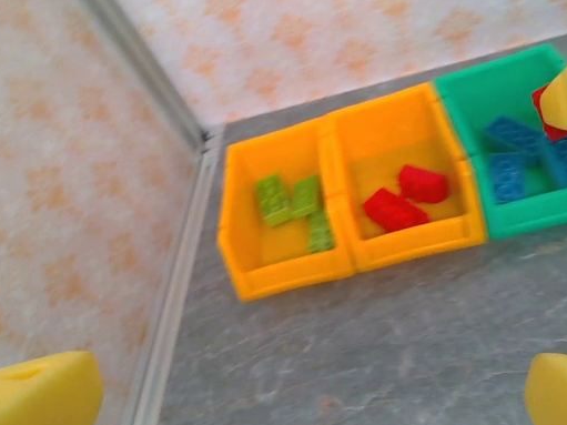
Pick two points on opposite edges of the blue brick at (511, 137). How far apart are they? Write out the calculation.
Physical size ≈ 6.0 cm
Edge pixels: (487, 126), (538, 149)
Apparent size = sqrt((538 - 487)^2 + (149 - 126)^2) = 56 px
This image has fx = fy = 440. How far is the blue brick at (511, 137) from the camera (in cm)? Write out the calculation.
Depth = focal length * physical size / apparent size = 440 * 6.0 / 56 = 47.1 cm
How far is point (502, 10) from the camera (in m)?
0.562
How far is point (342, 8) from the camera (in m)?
0.570
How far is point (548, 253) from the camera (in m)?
0.388
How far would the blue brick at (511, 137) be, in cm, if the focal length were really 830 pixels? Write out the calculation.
Depth = focal length * physical size / apparent size = 830 * 6.0 / 56 = 88.9 cm
